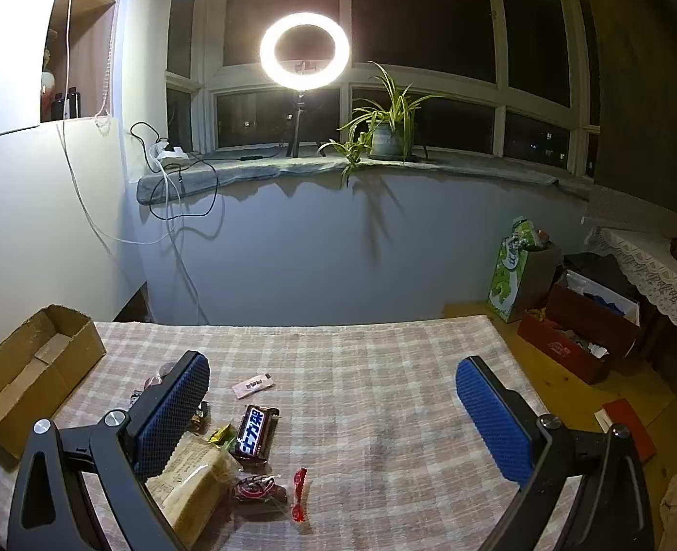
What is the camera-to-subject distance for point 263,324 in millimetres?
912

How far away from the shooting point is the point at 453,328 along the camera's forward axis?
43.6 cm

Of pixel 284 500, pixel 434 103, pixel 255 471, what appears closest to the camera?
pixel 284 500

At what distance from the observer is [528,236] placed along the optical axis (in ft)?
2.440

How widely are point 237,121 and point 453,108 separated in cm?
117.3

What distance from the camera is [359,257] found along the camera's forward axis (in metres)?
0.841

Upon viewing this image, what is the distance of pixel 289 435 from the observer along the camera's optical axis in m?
0.279

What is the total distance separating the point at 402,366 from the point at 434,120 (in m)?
1.480

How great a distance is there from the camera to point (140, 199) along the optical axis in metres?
0.691

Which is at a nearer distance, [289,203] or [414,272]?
[289,203]

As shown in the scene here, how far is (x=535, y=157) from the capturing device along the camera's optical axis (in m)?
1.487

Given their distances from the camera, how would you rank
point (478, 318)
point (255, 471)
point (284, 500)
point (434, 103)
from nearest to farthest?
point (284, 500)
point (255, 471)
point (478, 318)
point (434, 103)

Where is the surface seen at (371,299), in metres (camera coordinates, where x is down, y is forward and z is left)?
(0.071, 0.902, -0.099)

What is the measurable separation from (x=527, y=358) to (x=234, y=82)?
1.664 metres

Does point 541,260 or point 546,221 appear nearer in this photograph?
point 541,260

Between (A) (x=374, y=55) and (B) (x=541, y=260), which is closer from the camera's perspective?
(B) (x=541, y=260)

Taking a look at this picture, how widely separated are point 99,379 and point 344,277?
678 millimetres

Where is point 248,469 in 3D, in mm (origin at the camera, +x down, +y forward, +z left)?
(190, 237, 87)

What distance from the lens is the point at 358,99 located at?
131.4cm

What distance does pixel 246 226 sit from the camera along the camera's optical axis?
775 mm

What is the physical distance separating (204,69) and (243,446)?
159.4 centimetres

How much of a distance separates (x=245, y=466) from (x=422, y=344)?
0.285 metres

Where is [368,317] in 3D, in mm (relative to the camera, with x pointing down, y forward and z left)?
(132, 932, -95)
